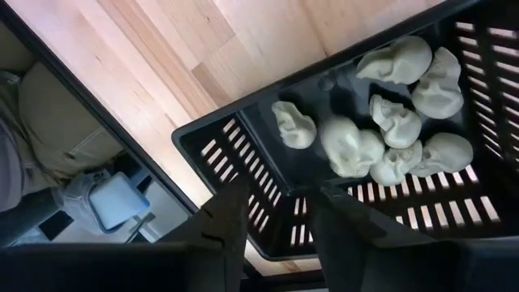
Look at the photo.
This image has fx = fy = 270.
how far till the fingertips are even with the pale skull near x=448, y=154
Roughly is fine.
40mm
What's the lateral misalignment of the pale skull near x=448, y=154 relative to the jaws? Roughly is fine.
96mm right
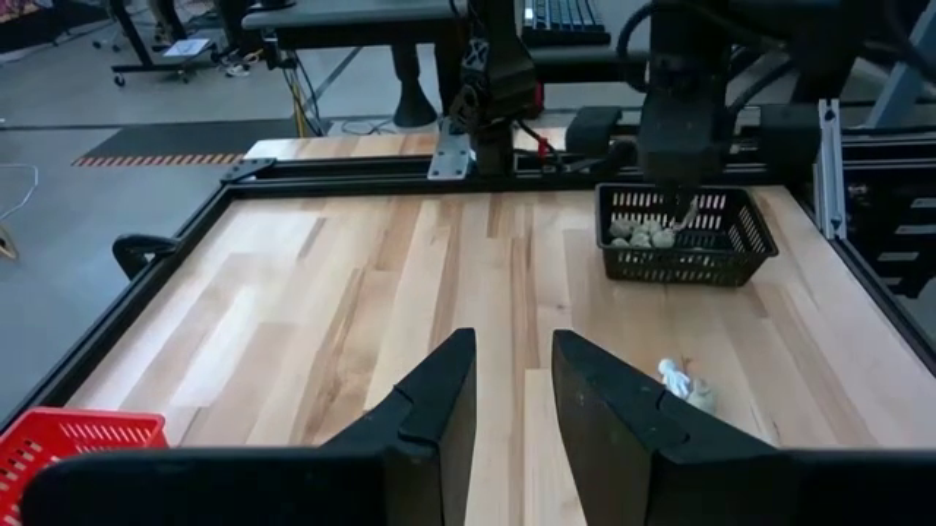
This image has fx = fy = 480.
how far till the fingertips are even with the red basket near x=53, y=433
Roughly is fine.
184mm
What's the lateral misalignment of the red basket near x=53, y=433 relative to the jaws? Roughly is fine.
317mm left
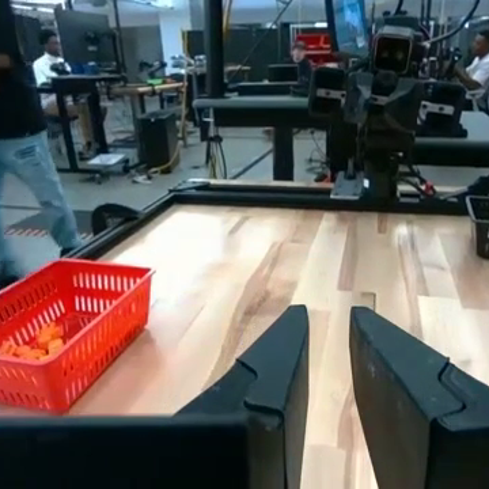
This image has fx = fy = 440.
how far till the fingertips are even with the red basket near x=88, y=296
Roughly is fine.
292mm
What's the lateral misalignment of the red basket near x=88, y=296 relative to the jaws? Roughly is fine.
210mm left
